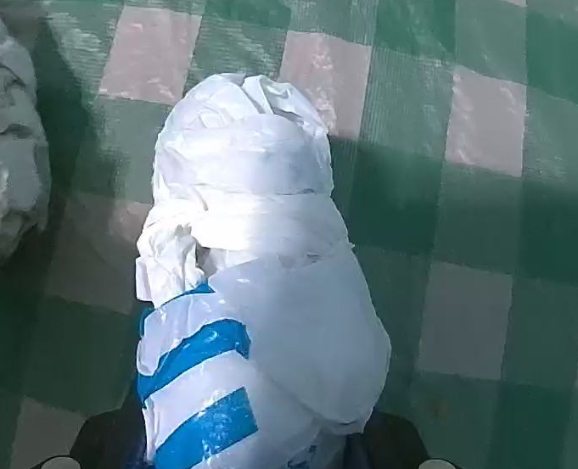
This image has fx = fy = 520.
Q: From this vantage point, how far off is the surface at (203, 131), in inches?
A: approx. 3.8 in
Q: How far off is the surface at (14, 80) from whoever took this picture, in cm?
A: approx. 13.7 cm
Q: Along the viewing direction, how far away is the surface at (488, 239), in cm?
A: approx. 16.5 cm
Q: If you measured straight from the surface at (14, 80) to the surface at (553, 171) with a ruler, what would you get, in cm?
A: approx. 18.1 cm
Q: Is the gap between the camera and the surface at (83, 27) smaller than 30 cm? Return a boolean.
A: true
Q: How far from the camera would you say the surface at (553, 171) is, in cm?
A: approx. 17.0 cm
